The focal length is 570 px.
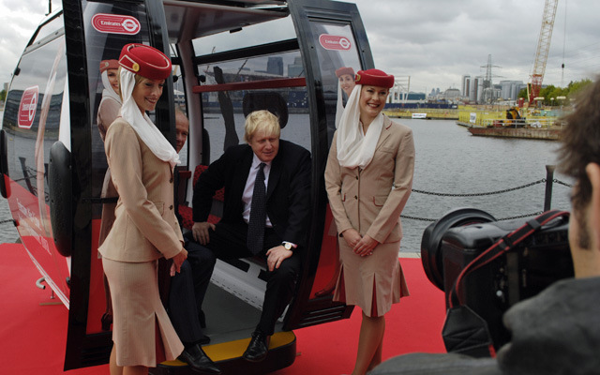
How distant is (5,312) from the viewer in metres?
4.37

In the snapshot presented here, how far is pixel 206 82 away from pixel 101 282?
9.45 ft

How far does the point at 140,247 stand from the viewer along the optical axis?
8.52ft

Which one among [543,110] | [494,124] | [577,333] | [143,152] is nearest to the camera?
[577,333]

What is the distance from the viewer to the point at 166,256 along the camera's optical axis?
2.65 metres

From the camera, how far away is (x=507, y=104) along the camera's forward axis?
244ft

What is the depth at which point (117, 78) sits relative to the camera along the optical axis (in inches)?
112

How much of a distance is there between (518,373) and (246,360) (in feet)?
8.78

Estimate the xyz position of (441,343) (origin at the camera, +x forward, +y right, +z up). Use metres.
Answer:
(3.94, 0.97, -1.08)

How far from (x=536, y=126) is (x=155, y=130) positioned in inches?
1509

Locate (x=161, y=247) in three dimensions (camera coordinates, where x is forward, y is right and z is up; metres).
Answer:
(2.62, -0.63, -0.28)

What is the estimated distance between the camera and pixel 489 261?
4.01 feet

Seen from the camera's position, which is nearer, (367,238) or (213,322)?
(367,238)

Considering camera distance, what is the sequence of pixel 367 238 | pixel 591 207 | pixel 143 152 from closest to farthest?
1. pixel 591 207
2. pixel 143 152
3. pixel 367 238

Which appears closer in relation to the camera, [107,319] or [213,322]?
[107,319]

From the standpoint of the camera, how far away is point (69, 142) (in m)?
2.80

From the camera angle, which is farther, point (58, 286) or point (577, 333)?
point (58, 286)

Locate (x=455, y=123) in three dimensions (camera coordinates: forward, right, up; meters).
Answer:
(70.62, 19.19, 7.94)

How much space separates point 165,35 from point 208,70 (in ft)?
8.07

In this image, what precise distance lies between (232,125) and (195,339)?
7.81ft

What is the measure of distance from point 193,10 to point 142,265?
7.62 feet

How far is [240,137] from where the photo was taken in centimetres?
498

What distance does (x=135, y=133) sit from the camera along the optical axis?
253cm
